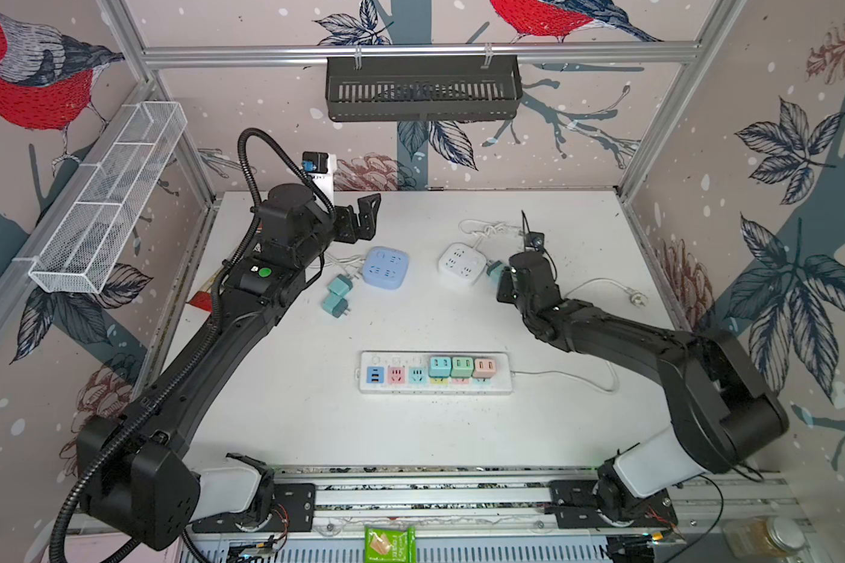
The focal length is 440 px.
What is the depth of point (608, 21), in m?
0.920
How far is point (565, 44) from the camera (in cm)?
95.4
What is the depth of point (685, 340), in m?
0.506
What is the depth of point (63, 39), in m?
0.763
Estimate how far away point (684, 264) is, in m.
1.021
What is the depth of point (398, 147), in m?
1.177
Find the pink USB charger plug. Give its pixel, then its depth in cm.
(484, 368), 83.3 cm
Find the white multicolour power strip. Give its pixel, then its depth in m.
(408, 372), 0.876 m
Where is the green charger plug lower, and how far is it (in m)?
(461, 366), 0.834 m
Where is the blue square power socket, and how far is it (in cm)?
(387, 267), 104.2 cm
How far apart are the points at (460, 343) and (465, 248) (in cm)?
24.3
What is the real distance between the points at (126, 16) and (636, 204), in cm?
134.0
